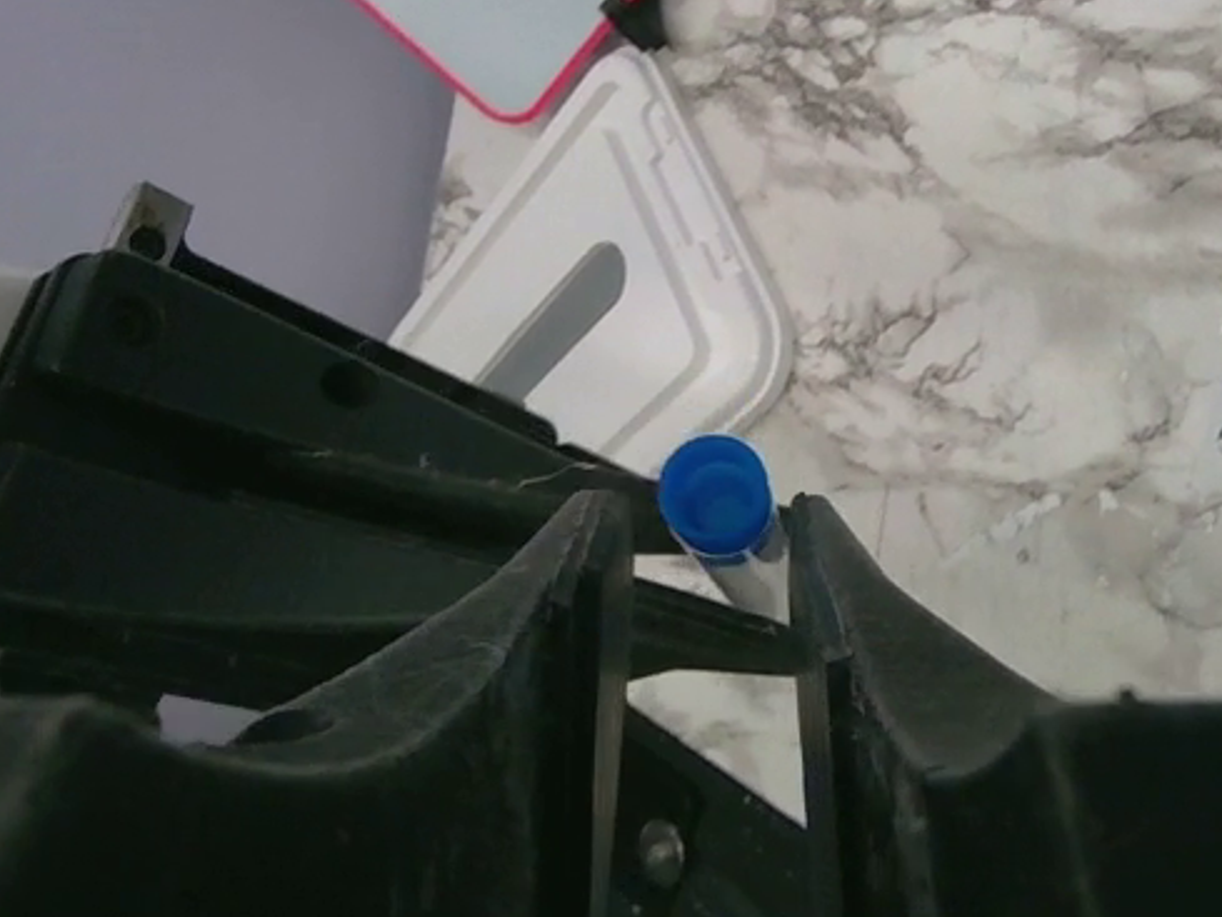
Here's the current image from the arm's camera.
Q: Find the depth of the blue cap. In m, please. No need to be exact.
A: 0.13 metres
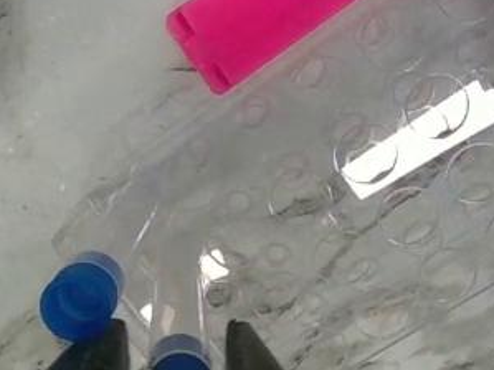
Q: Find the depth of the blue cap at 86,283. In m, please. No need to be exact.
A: 0.13 metres
